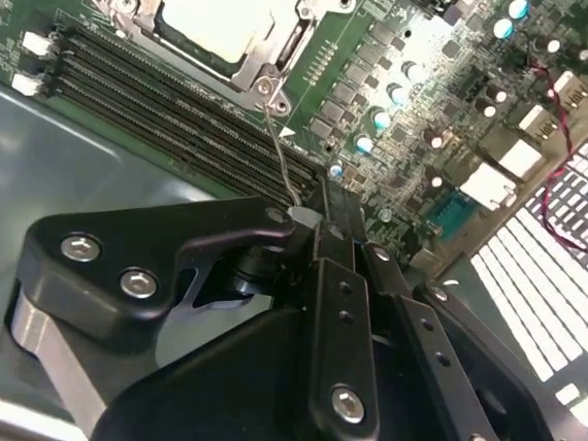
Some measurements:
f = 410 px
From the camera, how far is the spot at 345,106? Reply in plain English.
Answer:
The depth of the spot at 345,106 is 20.6 centimeters.
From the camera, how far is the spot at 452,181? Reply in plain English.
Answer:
The depth of the spot at 452,181 is 22.0 centimeters.
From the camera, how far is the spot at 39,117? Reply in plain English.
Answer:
The depth of the spot at 39,117 is 20.7 centimeters.
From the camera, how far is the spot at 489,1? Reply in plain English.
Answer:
The depth of the spot at 489,1 is 18.2 centimeters.
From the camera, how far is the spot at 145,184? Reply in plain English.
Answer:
The depth of the spot at 145,184 is 21.9 centimeters.
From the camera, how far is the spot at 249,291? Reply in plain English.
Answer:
The depth of the spot at 249,291 is 11.0 centimeters.
